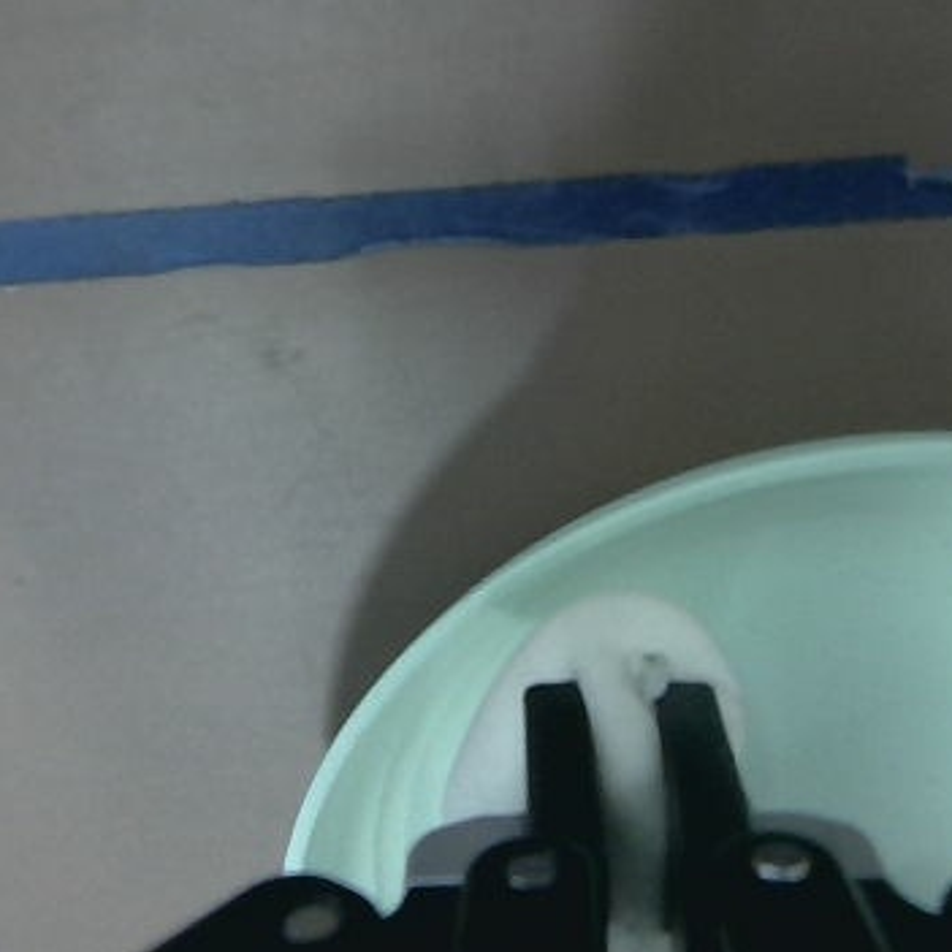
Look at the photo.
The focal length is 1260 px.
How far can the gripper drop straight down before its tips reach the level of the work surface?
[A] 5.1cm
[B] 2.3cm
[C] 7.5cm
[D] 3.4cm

[A]

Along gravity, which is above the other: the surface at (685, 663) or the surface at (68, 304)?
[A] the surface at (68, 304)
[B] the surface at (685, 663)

[B]

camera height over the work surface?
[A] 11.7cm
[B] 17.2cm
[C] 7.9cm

[B]

